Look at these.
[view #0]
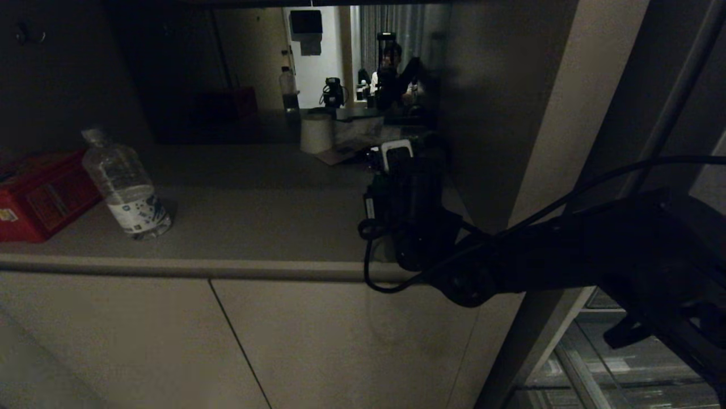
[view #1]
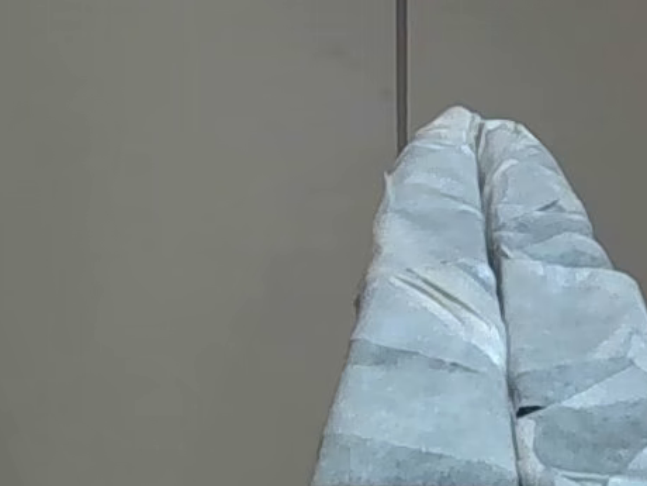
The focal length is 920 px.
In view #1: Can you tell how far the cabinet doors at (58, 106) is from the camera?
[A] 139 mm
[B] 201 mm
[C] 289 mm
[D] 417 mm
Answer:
[D] 417 mm
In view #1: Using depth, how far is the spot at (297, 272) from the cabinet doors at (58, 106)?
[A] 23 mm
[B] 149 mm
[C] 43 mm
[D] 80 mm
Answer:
[B] 149 mm
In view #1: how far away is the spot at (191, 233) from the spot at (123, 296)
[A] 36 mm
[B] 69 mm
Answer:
[B] 69 mm
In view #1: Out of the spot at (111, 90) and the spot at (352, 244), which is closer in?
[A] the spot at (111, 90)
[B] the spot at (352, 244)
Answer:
[A] the spot at (111, 90)
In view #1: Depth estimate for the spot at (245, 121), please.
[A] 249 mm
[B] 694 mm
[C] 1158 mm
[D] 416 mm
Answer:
[D] 416 mm
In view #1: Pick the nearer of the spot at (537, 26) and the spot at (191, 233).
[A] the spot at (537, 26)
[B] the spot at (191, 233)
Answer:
[A] the spot at (537, 26)
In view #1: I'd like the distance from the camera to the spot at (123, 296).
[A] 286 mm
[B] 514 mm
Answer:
[B] 514 mm
